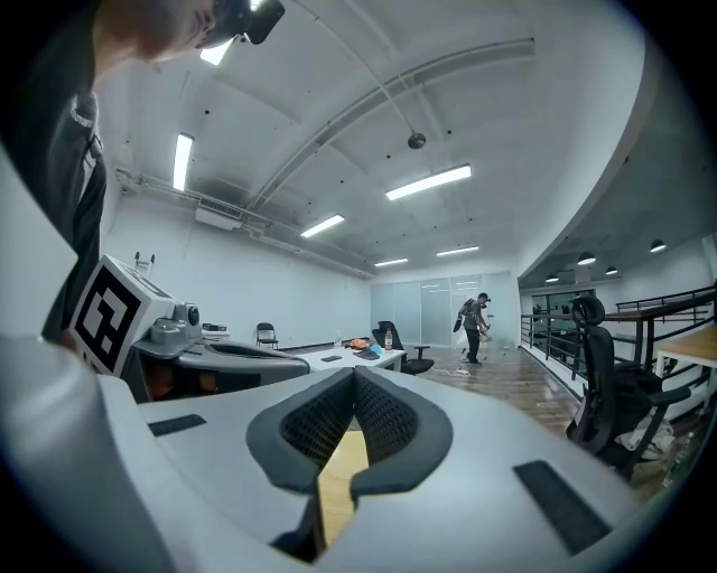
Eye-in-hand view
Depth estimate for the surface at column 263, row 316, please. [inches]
158.6 inches
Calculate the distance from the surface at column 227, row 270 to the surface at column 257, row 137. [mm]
2945 millimeters
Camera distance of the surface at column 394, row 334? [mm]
2623 millimeters
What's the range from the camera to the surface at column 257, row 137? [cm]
181.4 centimeters
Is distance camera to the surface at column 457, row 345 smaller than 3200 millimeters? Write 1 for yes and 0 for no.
0
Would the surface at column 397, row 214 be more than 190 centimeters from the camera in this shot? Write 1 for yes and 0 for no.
1
